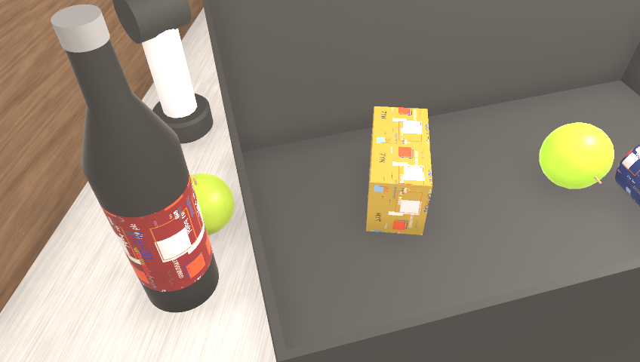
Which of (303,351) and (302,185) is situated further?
(302,185)

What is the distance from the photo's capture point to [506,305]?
0.256 metres

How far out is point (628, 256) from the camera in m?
0.529

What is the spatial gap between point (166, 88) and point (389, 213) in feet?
1.066

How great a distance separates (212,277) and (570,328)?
12.99 inches

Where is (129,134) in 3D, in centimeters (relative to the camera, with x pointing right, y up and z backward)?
(-13.6, 3.3, -35.2)

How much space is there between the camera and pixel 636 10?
2.176 feet

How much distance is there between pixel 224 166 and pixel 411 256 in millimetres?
270

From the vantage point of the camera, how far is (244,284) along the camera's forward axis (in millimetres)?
518

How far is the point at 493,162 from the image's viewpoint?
0.634 meters

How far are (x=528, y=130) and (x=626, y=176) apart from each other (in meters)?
0.147

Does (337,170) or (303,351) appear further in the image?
(337,170)

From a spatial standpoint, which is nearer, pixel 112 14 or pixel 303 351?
pixel 303 351

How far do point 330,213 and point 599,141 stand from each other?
1.019ft

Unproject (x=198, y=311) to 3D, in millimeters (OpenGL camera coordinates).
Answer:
(-123, -132, -498)

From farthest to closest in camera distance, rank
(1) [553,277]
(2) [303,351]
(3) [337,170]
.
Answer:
(3) [337,170] → (1) [553,277] → (2) [303,351]

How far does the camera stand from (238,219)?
58.0 centimetres

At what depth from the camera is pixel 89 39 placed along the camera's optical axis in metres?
0.306

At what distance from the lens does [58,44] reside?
550 mm

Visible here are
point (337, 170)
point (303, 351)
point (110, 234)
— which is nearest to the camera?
point (303, 351)

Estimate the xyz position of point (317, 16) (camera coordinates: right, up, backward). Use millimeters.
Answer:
(-3, 183, -549)

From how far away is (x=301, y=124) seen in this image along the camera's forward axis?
0.651m

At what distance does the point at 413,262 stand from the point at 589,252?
192mm
